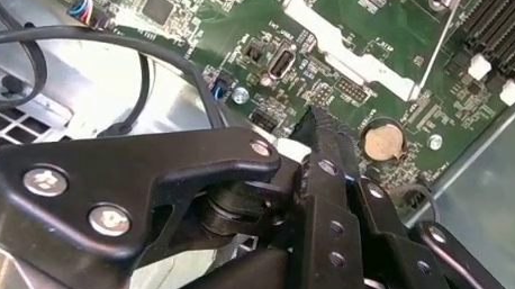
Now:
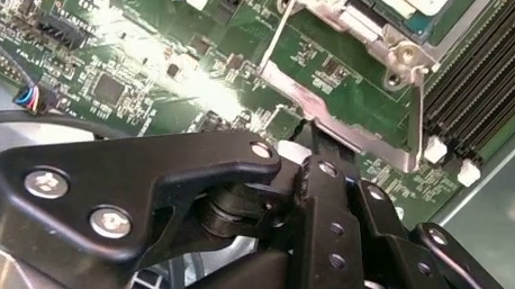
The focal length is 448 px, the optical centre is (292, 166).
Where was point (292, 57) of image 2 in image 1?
out of view
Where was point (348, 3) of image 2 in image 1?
out of view
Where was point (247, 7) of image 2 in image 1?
out of view
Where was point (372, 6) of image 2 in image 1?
out of view
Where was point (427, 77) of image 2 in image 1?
out of view
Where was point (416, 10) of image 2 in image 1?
out of view
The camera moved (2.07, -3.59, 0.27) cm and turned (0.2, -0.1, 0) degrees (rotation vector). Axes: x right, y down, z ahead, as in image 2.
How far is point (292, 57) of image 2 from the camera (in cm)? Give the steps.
In image 1: out of view, so can't triangulate
Depth ≈ 18.9 cm
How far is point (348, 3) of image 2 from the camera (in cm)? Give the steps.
In image 1: out of view, so can't triangulate
Depth ≈ 17.5 cm
